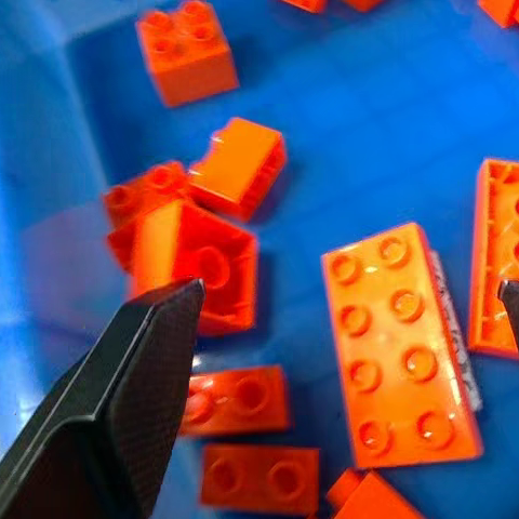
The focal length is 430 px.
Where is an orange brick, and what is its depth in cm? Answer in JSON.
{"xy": [409, 413], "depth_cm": 10.9}
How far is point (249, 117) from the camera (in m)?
0.171
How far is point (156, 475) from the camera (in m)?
0.070
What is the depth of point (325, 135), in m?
0.164
